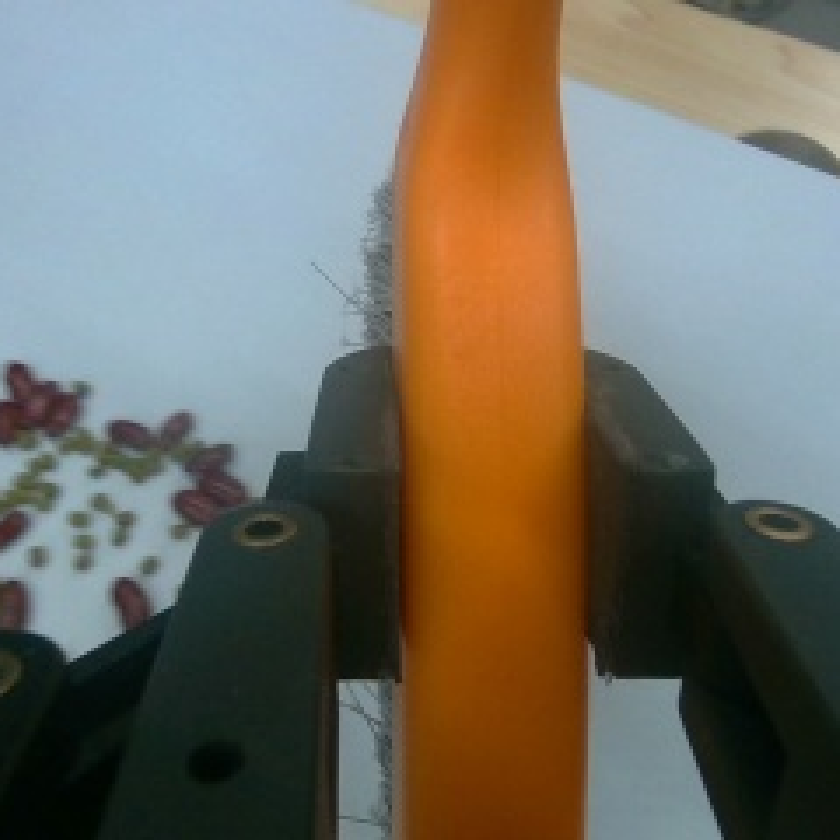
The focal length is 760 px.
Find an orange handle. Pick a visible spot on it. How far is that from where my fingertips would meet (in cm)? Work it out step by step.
Where the fingertips would meet: pixel (478, 478), depth ≈ 11.2 cm
Orange handle: pixel (488, 701), depth ≈ 8.0 cm
Forward = object depth − fingertip depth = 8.0 − 11.2 = -3.2 cm
Right of the fingertips ≈ -0.2 cm
Down from the fingertips ≈ 2.1 cm
Straight-line distance = √(forward² + right² + down²) = √((-3.2)² + (-0.2)² + 2.1²) = 3.8 cm
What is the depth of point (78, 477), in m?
0.22
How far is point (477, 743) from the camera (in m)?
0.08
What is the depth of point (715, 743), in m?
0.07
